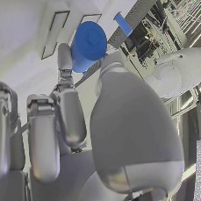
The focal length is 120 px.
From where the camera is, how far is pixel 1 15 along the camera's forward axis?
0.055m

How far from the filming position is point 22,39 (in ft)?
0.295

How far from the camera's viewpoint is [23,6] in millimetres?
65

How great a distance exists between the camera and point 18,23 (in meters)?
0.073

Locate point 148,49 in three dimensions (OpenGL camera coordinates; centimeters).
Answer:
(76.7, 62.9, -173.7)

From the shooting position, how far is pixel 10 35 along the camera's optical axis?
0.243ft

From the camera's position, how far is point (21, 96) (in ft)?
0.590

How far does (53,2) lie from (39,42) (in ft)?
0.130

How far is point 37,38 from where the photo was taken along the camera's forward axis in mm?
106

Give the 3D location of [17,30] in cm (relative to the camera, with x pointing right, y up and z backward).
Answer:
(-7.1, 4.6, -7.7)

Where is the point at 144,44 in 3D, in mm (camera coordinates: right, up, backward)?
(711, 696, -1729)

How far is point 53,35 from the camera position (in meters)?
0.108

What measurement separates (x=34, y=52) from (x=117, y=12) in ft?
0.611

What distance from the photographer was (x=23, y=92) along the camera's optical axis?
17.2 centimetres
